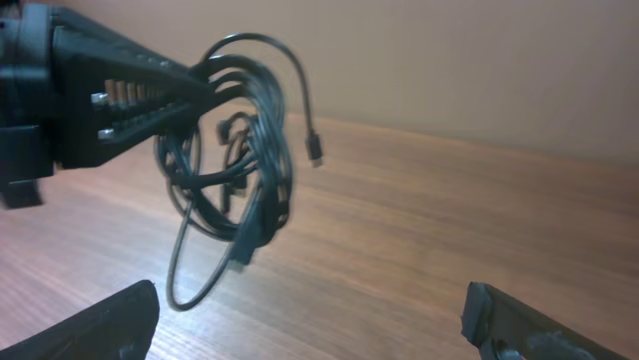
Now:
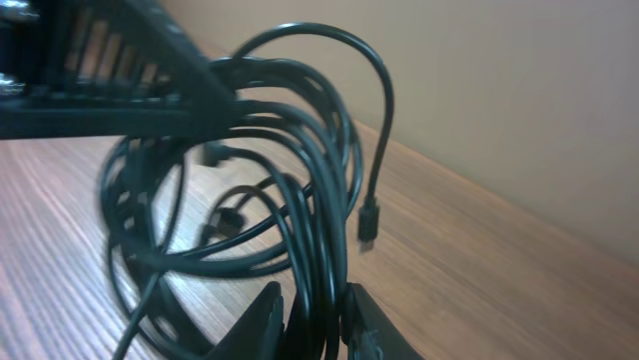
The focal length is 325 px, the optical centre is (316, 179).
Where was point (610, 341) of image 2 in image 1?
[581, 226]
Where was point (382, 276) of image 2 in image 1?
[374, 239]
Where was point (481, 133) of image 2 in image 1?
[422, 90]
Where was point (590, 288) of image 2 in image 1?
[554, 190]
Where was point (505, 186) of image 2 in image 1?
[458, 129]
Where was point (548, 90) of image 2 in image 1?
[462, 34]
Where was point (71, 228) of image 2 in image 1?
[74, 292]
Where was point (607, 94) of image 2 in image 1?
[509, 22]
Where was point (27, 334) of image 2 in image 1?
out of view
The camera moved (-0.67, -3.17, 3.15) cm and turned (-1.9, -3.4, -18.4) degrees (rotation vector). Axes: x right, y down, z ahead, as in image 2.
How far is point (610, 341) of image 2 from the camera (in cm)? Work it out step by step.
Same point in image 1: (581, 226)
Lens distortion: small
Without the rotation = (581, 226) rotated by (1.9, 3.4, 18.4) degrees = (583, 305)
Disparity in y = 305 - 341 = -36 px
Pixels from centre = 305 - 179 = 126 px
Depth = (focal length × move down - pixels from centre × move ahead) / disparity = (325 × (-3.17) - 126 × 3.15) / (-36) = (-1030.25 - 396.9) / (-36) = -1427.15 / (-36) = 39.6 cm
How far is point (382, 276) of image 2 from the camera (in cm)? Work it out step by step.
Same point in image 1: (374, 239)
Lens distortion: small
Without the rotation = (374, 239) rotated by (1.9, 3.4, 18.4) degrees = (373, 247)
Disparity in y = 247 - 276 = -29 px
Pixels from centre = 247 - 179 = 68 px
Depth = (focal length × move down - pixels from centre × move ahead) / disparity = (325 × (-3.17) - 68 × 3.15) / (-29) = (-1030.25 - 214.2) / (-29) = -1244.45 / (-29) = 42.9 cm
